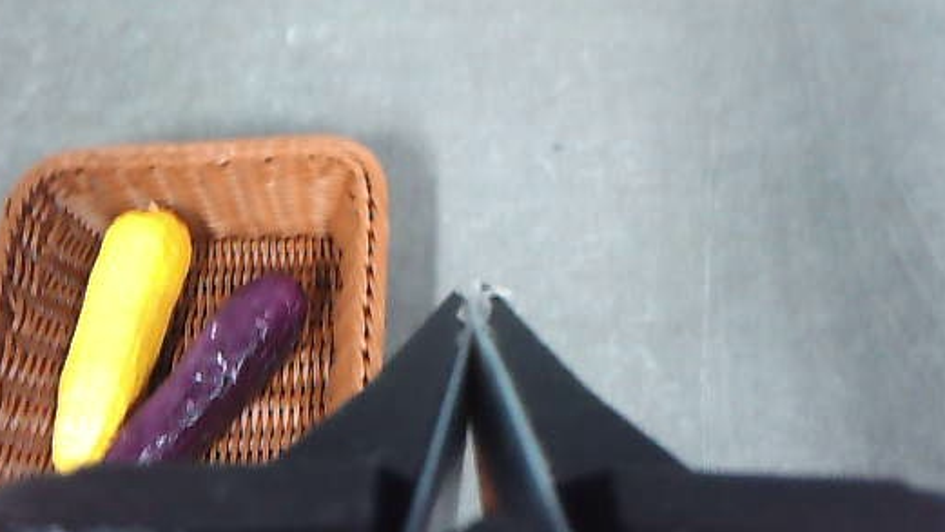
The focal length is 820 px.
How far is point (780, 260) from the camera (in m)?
0.457
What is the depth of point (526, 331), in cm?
10.9
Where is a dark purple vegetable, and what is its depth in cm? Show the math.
Location: (243, 344)
Opposite edges: (183, 356), (243, 406)
Size in pixels = sqrt((243 - 183)^2 + (406 - 356)^2) = 78 px
Actual size ≈ 3.7 cm
Depth = focal length * actual size / size in pixels = 820 * 3.7 / 78 = 38.9 cm
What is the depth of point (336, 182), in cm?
43.1
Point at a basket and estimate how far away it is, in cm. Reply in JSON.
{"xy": [292, 204], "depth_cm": 44.5}
